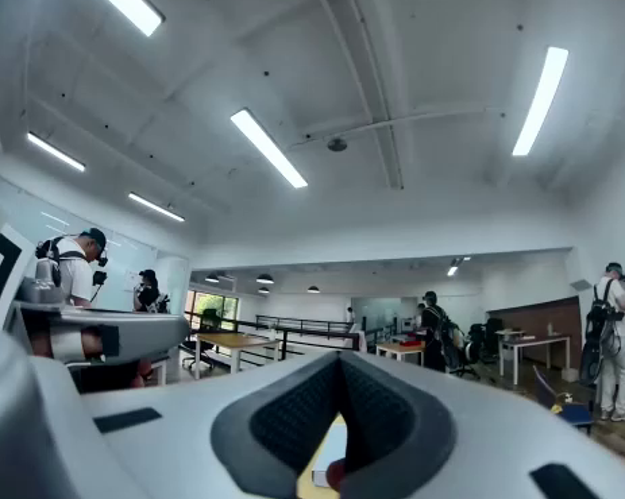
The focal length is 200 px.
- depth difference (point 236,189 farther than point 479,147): 2.36m
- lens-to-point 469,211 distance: 2.56m
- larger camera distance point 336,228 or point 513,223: Point 336,228
